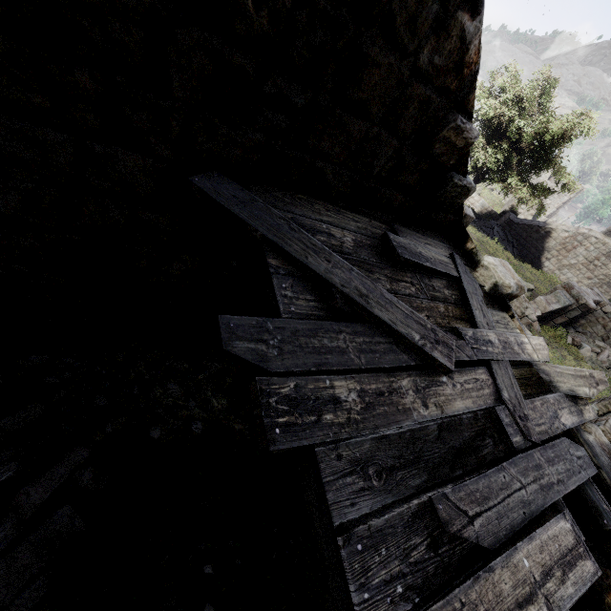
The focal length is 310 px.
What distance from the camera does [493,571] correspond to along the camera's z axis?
171cm

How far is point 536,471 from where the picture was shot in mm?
2539

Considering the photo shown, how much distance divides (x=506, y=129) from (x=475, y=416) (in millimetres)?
24915

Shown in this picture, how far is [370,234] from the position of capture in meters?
3.49

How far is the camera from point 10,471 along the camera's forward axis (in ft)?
8.59

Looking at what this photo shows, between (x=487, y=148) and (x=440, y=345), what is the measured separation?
23.7 metres

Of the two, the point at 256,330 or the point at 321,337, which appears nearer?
the point at 256,330

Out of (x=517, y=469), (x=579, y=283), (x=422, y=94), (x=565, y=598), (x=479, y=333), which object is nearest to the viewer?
(x=565, y=598)

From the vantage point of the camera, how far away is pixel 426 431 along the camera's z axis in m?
2.16

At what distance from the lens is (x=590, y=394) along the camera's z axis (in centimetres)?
383

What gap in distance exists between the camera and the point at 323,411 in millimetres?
1777

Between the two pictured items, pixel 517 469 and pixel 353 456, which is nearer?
pixel 353 456

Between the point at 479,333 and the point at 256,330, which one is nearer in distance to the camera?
the point at 256,330

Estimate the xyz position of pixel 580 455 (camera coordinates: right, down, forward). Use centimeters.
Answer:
(277, 151, 307)

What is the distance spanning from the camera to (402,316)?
255 centimetres

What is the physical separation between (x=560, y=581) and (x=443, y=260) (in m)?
3.17

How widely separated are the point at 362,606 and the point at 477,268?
444 cm

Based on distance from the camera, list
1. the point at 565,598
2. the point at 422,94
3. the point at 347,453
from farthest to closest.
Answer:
the point at 422,94 → the point at 565,598 → the point at 347,453

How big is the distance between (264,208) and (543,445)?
10.8 ft

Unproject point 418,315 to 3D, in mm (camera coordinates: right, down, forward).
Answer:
(988, 88, 2668)

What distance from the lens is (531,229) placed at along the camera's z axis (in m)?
26.6

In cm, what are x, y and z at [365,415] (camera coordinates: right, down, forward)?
(38, 70, 193)

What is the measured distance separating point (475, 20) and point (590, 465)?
417 cm
